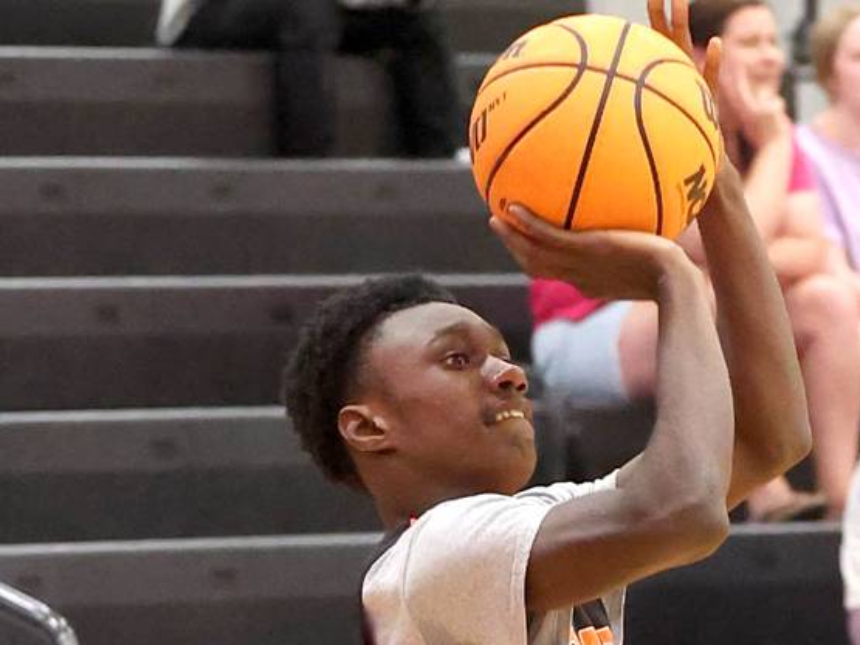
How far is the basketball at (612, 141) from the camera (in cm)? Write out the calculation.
Edge pixels: (469, 130), (720, 130)
True size ≈ 25.4 cm
Apparent size = 720 - 469 = 251 px
Focal length ≈ 4190 px
Distance from the camera = focal length × true size / apparent size = 4190 × 25.4 / 251 = 424.0 cm
